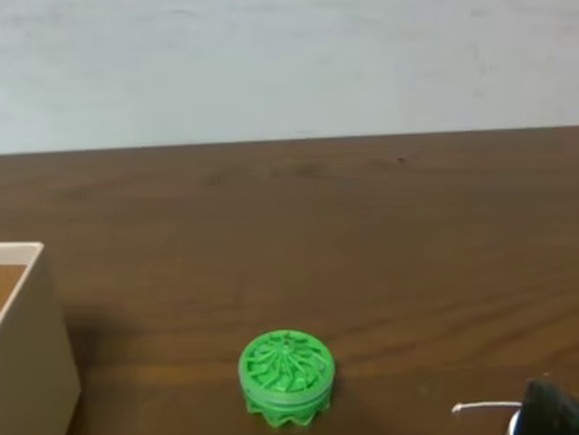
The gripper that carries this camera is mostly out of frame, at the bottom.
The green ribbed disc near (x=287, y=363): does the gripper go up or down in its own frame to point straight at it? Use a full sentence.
For pointing at the green ribbed disc near (x=287, y=363), the required vertical shift in the tool frame is down.
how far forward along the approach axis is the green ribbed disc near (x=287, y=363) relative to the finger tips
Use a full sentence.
Depth-wise, along the approach, the green ribbed disc near (x=287, y=363) lies in front of the fingers by 0.166 m.
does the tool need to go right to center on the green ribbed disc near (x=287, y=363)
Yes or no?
yes
